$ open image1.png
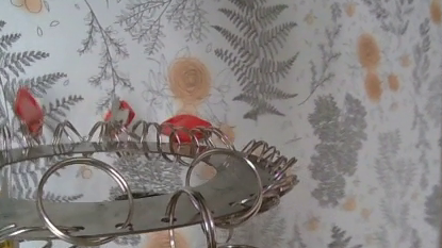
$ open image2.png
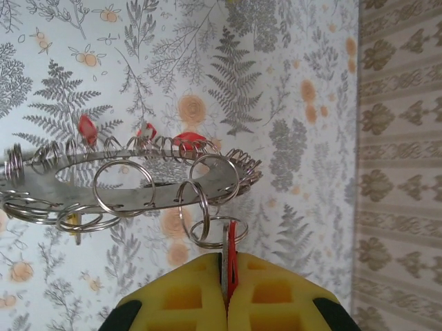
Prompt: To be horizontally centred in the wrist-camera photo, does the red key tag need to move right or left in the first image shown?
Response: right

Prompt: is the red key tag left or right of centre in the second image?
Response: left

